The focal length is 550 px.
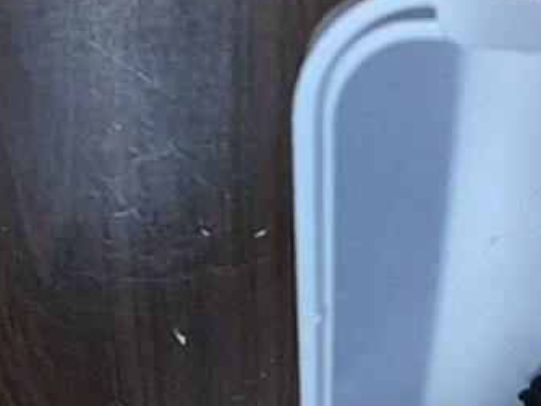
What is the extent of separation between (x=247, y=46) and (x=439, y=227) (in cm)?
5.2

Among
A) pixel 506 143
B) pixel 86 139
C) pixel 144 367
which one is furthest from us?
pixel 144 367

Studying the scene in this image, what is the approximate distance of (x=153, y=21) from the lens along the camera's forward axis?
106 mm

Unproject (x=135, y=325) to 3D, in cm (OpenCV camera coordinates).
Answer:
(-3.4, 3.1, 13.4)

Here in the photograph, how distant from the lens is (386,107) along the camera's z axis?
3.79 inches

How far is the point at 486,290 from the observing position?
0.109m

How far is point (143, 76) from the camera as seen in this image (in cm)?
11.1

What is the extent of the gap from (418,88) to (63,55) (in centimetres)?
7.5

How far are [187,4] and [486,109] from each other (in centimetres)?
6.2

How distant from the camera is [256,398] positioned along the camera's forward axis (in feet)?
0.449

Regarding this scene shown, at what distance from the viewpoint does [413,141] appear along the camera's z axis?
0.323 ft

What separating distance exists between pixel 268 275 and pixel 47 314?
0.062m

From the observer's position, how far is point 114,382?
0.467 feet

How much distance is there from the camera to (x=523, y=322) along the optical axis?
112mm

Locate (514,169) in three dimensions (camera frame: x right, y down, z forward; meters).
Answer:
(0.047, -0.006, 0.098)

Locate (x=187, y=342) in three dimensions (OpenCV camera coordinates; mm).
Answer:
(-21, 35, 133)

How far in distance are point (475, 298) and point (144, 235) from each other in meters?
0.075

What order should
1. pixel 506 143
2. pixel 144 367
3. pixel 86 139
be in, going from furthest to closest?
pixel 144 367, pixel 86 139, pixel 506 143

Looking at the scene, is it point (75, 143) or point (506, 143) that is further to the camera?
point (75, 143)

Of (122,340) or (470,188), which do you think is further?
(122,340)

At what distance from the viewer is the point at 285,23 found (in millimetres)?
103

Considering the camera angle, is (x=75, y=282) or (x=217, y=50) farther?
(x=75, y=282)
